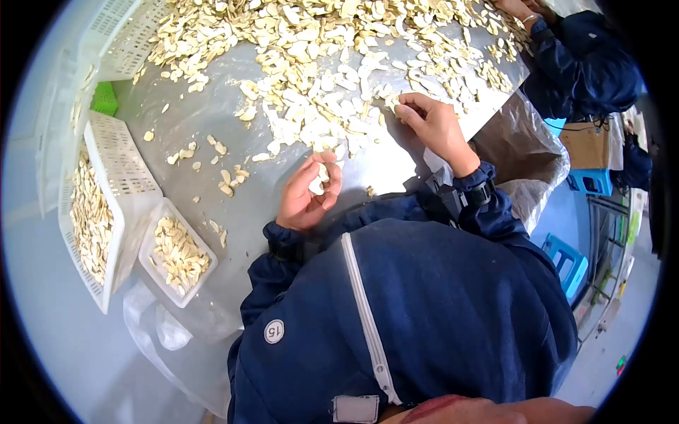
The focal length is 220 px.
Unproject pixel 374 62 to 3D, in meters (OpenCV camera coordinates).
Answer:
(0.067, -0.274, 0.330)

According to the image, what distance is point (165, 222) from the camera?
0.403 m

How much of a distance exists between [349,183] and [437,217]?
0.188m

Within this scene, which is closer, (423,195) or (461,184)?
(461,184)

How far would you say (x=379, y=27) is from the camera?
0.307 metres

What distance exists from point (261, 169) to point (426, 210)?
0.325m

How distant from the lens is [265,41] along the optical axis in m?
0.305

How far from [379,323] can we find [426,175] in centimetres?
30.6

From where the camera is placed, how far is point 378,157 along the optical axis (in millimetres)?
379

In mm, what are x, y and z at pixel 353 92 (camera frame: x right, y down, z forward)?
(27, -216, 351)

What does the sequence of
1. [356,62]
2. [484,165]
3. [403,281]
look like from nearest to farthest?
[403,281]
[484,165]
[356,62]

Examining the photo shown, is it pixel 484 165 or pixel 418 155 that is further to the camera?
pixel 418 155

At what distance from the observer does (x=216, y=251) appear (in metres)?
0.427

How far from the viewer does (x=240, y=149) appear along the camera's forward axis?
0.377m

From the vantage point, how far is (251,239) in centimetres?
42.1

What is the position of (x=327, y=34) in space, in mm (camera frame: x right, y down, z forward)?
(-19, -329, 305)

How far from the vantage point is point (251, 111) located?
356 millimetres

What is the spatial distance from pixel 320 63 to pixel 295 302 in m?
0.393

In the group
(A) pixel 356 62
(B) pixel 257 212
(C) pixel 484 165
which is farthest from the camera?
(B) pixel 257 212

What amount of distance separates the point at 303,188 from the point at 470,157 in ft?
0.875

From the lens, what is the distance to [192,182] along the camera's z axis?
39.1 centimetres

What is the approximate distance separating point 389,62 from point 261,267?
17.73 inches
